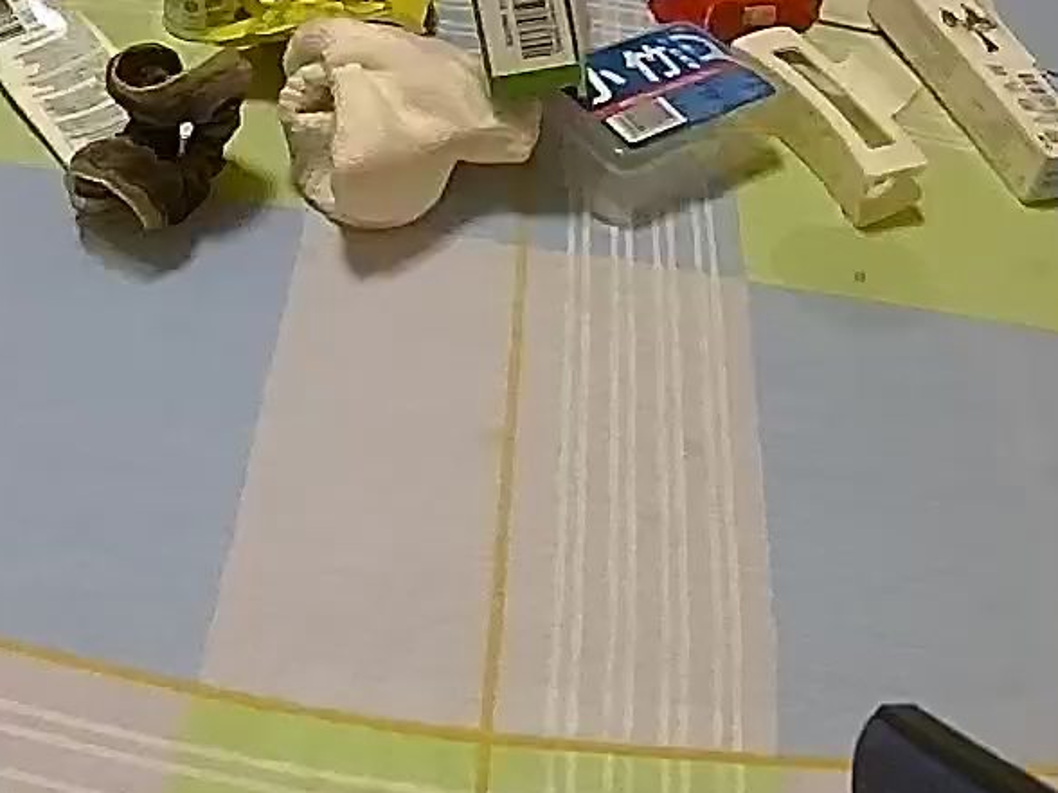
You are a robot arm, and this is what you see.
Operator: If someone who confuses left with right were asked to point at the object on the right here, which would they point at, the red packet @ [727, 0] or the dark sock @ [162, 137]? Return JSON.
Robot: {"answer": "the dark sock"}
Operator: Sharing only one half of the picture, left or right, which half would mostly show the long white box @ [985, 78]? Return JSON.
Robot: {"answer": "right"}
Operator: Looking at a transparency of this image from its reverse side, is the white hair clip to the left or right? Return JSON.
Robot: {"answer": "left"}
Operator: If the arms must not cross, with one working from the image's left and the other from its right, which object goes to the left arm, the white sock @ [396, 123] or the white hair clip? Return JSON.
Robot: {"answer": "the white sock"}
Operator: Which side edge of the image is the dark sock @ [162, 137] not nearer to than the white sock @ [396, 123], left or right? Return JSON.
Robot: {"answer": "right"}
